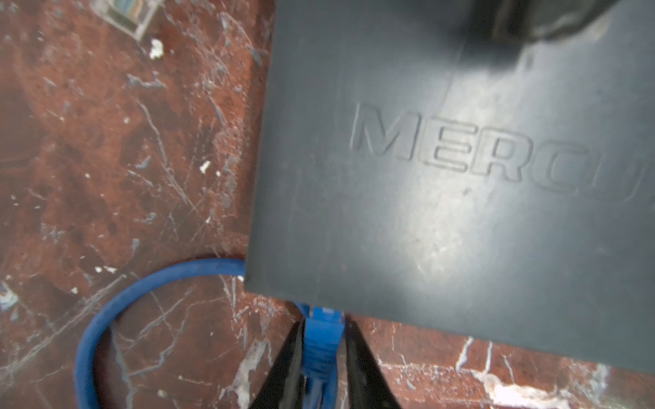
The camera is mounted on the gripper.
The blue plug at <322, 350> is at a depth of 8.1 cm.
